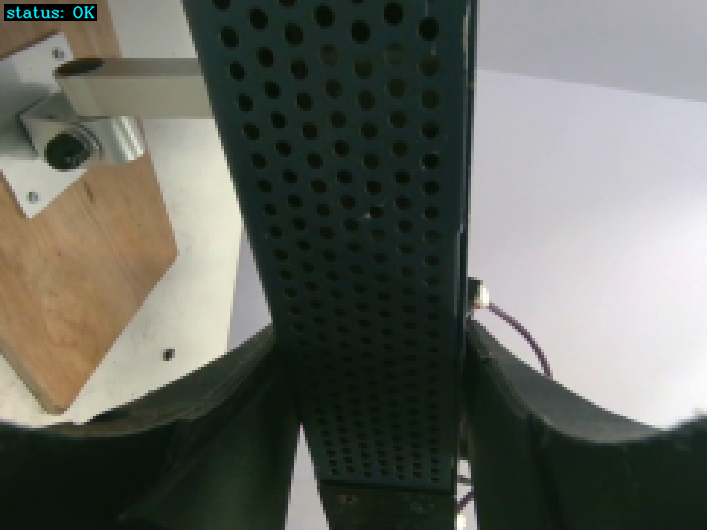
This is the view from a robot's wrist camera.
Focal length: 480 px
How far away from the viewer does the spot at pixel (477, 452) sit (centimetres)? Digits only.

11

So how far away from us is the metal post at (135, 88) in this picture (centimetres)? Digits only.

32

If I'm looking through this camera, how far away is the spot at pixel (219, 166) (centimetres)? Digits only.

70

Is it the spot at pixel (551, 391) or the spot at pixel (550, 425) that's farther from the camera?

spot at pixel (551, 391)

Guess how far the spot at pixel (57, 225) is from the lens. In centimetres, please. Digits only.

40

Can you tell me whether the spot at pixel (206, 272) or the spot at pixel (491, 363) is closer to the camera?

spot at pixel (491, 363)

